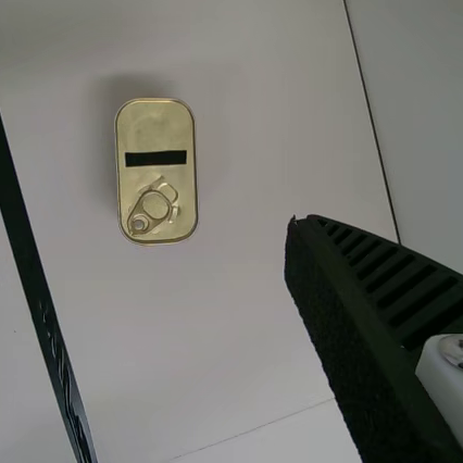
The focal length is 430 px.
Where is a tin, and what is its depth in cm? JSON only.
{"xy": [157, 136], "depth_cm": 29.8}
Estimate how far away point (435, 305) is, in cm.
7.5
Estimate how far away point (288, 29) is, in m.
0.363
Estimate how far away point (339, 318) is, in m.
0.081
